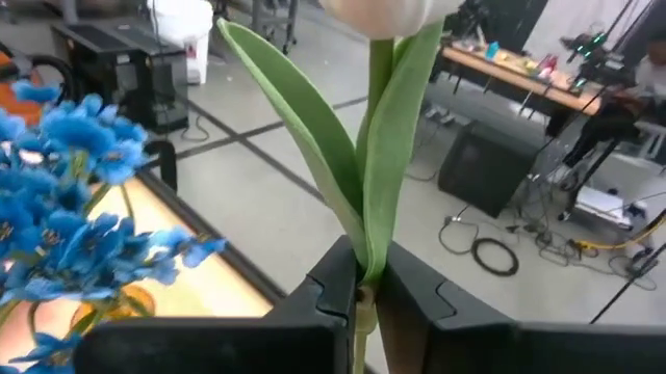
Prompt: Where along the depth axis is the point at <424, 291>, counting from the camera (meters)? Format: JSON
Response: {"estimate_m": 0.067}

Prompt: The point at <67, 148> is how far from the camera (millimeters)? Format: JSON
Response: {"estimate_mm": 210}

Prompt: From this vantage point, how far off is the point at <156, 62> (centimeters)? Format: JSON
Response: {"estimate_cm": 192.9}

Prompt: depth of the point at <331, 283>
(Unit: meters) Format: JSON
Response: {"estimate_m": 0.070}

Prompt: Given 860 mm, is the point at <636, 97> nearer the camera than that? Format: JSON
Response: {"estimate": false}

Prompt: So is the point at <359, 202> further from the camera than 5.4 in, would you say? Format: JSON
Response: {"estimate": false}

